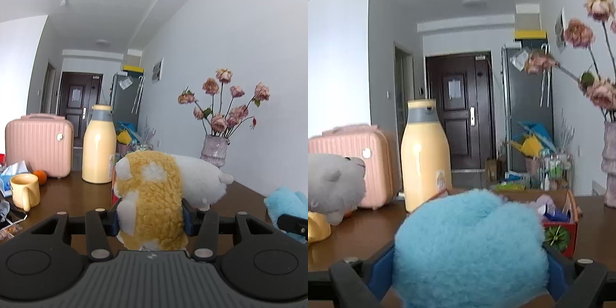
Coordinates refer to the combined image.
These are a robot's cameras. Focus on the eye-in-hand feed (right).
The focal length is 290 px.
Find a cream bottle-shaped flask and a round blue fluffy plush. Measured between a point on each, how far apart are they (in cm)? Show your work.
Cream bottle-shaped flask: at (425, 154), depth ≈ 77.4 cm
Round blue fluffy plush: at (468, 247), depth ≈ 12.1 cm
Gap across the image ≈ 14.6 cm
Depth gap = 77.4 - 12.1 = 65.3 cm
Straight-line distance = sqrt(gap across the image^2 + depth gap^2) = sqrt(14.6^2 + 65.3^2) = 66.9 cm
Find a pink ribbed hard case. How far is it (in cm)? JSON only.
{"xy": [378, 173], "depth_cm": 81.6}
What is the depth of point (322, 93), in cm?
298.0
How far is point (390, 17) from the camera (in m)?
3.35
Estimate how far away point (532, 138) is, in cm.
293.3
